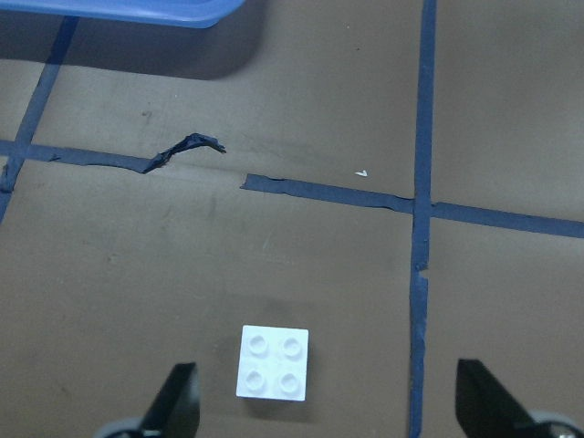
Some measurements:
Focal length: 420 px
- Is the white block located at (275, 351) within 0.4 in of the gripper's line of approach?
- No
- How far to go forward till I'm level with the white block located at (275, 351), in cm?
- Roughly 4.0 cm.
